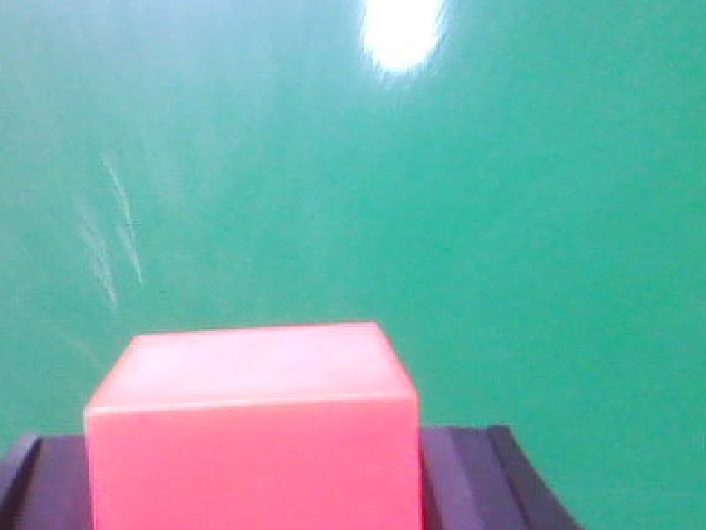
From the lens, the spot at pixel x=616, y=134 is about thirty-one centimetres away.
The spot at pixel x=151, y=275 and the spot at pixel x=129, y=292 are one centimetre apart.
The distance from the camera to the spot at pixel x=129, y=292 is twenty-nine centimetres.
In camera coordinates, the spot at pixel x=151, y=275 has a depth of thirty centimetres.
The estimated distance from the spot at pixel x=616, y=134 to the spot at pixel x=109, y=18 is eighteen centimetres.
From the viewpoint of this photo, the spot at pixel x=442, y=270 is thirty centimetres away.
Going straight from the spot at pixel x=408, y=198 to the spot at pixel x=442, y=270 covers three centimetres.
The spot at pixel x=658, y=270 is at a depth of thirty centimetres.
